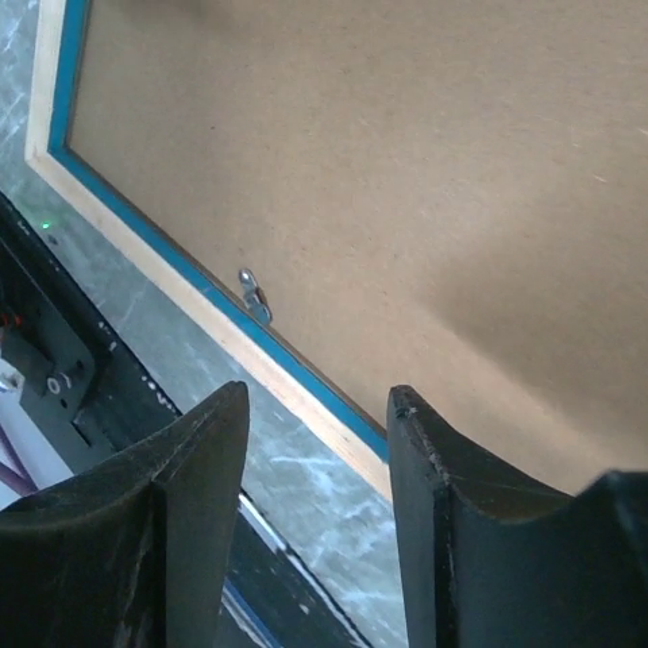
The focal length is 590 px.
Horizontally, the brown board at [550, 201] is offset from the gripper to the right.
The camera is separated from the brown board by 15.4 centimetres.
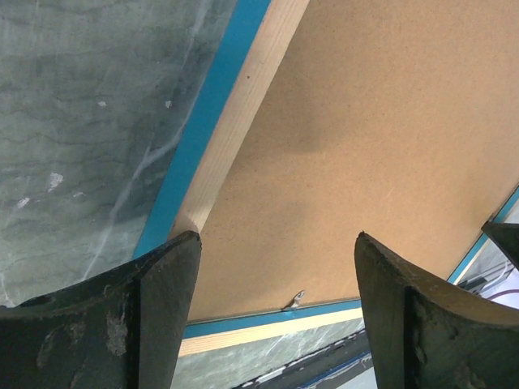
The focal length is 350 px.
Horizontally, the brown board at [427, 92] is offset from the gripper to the right.
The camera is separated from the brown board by 21.2 centimetres.
